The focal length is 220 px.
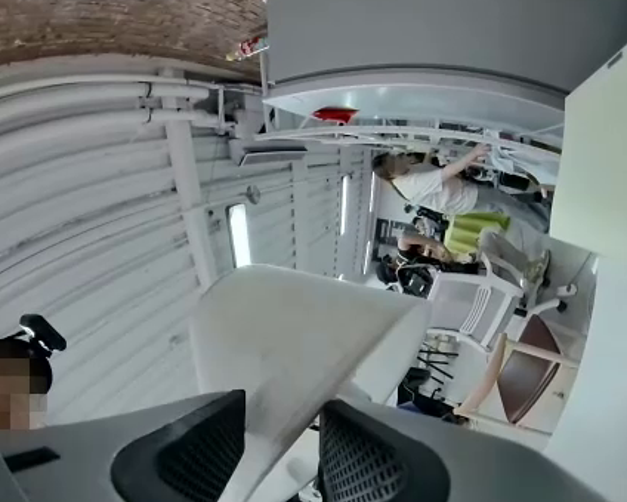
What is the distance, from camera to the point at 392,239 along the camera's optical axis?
612.2cm

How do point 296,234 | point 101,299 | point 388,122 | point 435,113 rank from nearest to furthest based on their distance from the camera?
point 435,113 → point 101,299 → point 388,122 → point 296,234

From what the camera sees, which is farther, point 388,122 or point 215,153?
point 215,153

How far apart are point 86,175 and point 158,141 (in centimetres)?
67.6

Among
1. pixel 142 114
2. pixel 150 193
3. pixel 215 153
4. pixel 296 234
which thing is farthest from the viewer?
pixel 296 234

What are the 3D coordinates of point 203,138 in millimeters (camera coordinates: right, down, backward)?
(-1056, -1156, -1979)

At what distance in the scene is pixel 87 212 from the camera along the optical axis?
114.2cm

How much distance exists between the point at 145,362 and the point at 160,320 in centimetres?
47.0

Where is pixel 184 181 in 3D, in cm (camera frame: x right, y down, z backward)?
(-110.2, -63.8, -173.4)

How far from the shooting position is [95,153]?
111.9 cm

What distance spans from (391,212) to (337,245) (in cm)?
173.3

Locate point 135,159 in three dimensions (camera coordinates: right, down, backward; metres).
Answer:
(-1.382, -0.788, -1.415)

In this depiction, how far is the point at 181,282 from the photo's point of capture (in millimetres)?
2001

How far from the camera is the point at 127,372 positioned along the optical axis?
1.48 metres

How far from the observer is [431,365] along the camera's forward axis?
2941 mm

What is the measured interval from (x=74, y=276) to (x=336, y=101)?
6.372 ft

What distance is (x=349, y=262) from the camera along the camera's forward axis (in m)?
5.94

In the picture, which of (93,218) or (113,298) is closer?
(93,218)

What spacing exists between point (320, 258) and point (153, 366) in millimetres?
3906

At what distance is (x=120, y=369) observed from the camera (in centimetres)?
141.6

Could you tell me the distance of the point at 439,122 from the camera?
860 millimetres

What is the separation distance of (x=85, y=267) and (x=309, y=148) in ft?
12.06
